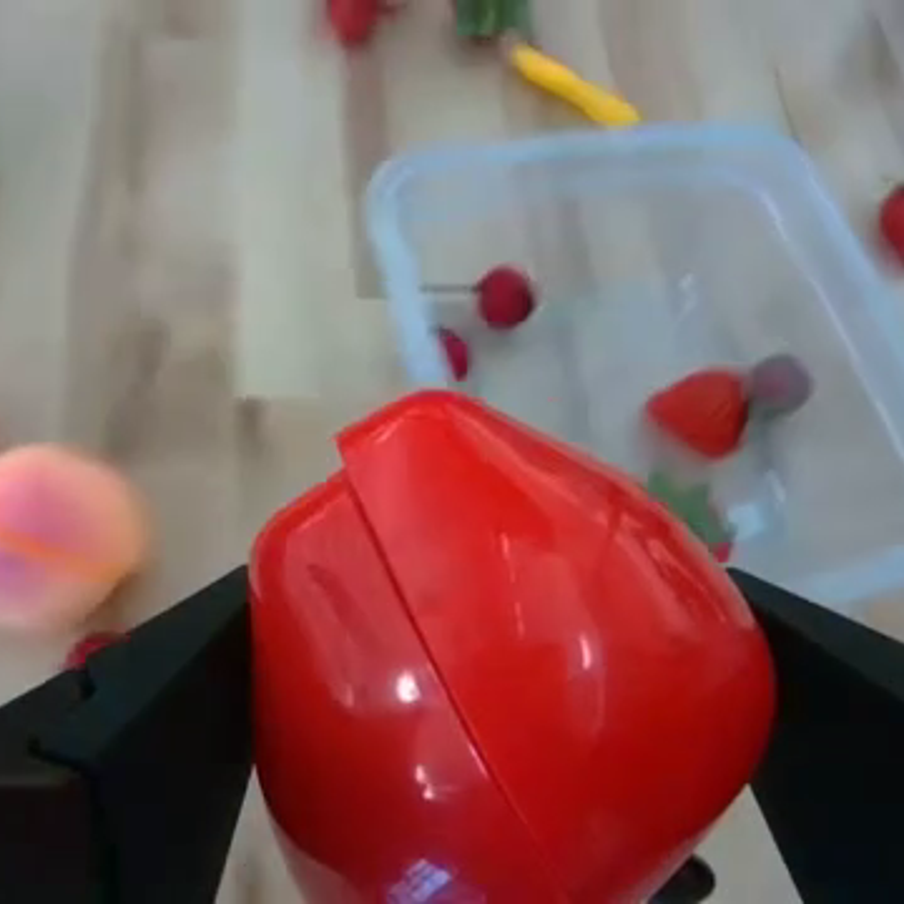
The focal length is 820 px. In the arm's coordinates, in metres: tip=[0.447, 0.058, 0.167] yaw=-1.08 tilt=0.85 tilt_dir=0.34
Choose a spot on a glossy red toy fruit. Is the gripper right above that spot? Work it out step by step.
Glossy red toy fruit: pixel (511, 656)
Spot straight below the gripper: (488, 602)
Error right in the picture ≈ -0.006 m (as if seen from straight overhead; perspective puts the point's pixel right of the landing spot)
Error up in the picture ≈ -0.015 m
Picture right, in the arm's axes = (cos(yaw), sin(yaw)) = (cos(-1.08), sin(-1.08)) = (0.471, -0.882)
Picture up, in the arm's axes = (-sin(yaw), cos(yaw)) = (0.882, 0.471)
Move = error right × picture right + error up × picture up = -0.006 × (0.471, -0.882) + (-0.015) × (0.882, 0.471) = (-0.016, -0.002) m
Goal = tip + move = (0.447, 0.058) + (-0.016, -0.002) = (0.431, 0.056) m
Distance to move = √((-0.016)² + (-0.002)²) = 0.016 m
Lined up (within 0.02 m)? 0.016 < 0.02, so yes
